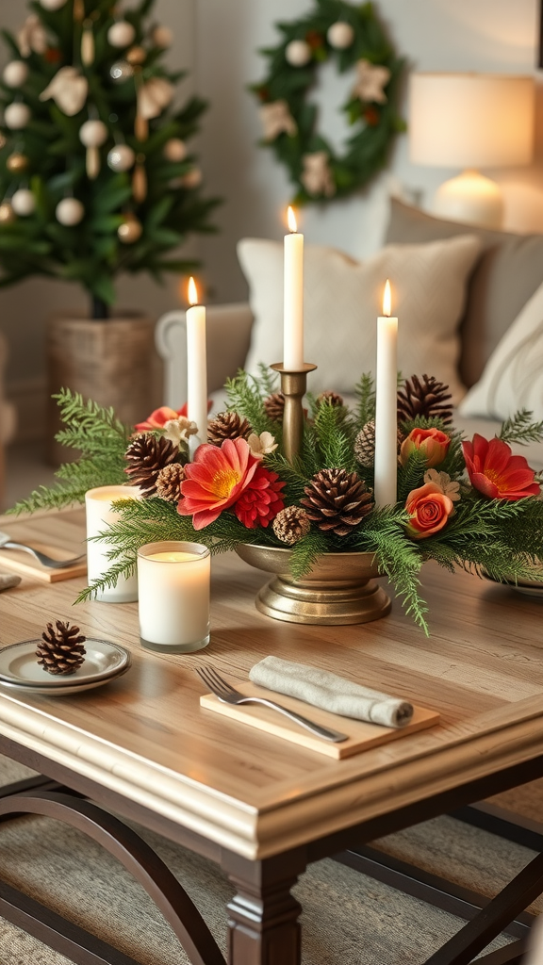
**Next, the distance between the brass footed bowl at (319, 588) and the silver fork at (240, 697). Give it in m. Leave out the unit.**
0.30

**Can u tell how long the brass footed bowl is
Give it in m. Leave out the unit.**
0.20

**the linen pillow at (359, 308) vs the folded linen napkin at (331, 692), which is further away**
linen pillow

**Measure the white pillar candle at (386, 406) for me, longest side. Give it in m. Leave out the unit.**
0.27

**Distance of the linen pillow at (359, 308) relative to the white pillar candle at (386, 406)? Give it in m. Leave out the unit.**
1.67

**the white pillar candle at (386, 406), width
Give it in m. Leave out the unit.**
0.02

